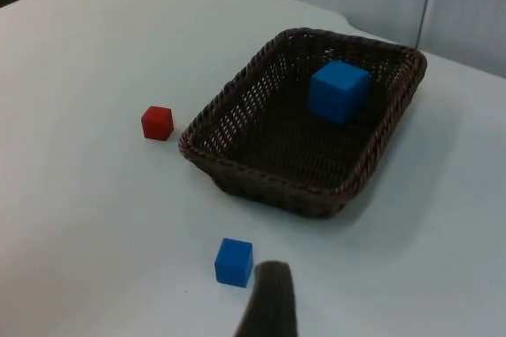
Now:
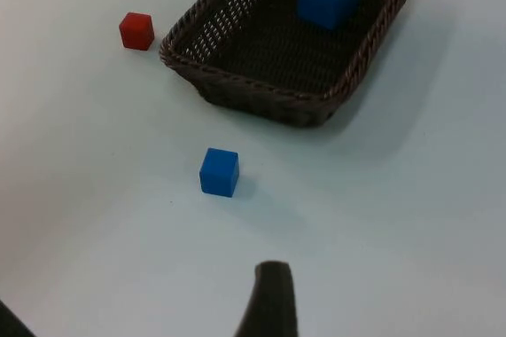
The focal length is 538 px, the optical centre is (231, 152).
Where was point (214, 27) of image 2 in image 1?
[230, 121]
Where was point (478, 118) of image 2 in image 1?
[486, 212]
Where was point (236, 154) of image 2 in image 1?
[250, 245]
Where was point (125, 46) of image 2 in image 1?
[145, 137]
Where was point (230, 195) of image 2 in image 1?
[244, 285]
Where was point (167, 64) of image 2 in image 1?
[185, 156]
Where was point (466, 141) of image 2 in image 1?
[476, 235]
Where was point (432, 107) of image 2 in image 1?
[441, 201]
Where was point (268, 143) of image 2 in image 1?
[281, 233]
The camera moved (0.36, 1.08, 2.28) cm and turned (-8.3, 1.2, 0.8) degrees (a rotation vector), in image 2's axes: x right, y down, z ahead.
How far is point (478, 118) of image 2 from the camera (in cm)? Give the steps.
Match in image 1: (486, 212)
Lens distortion: small
With the camera's turn undone = (486, 212) rotated by (8.3, -1.2, -0.8) degrees = (471, 130)
Shift in y = 130 − 118 = 12 px
Pixels from centre = 130 − 152 = -22 px
Depth = (focal length × move down − pixels from centre × move ahead) / shift = (538 × 1.08 − (-22) × 2.28) / 12 = (581.04 − (-50.16)) / 12 = 631.2 / 12 = 52.6 cm
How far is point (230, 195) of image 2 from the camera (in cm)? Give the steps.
Match in image 1: (244, 285)
Lens distortion: small
With the camera's turn undone = (244, 285) rotated by (8.3, -1.2, -0.8) degrees = (234, 204)
Shift in y = 204 − 195 = 9 px, too small to triangulate
Depth by eye ≈ 47.7 cm
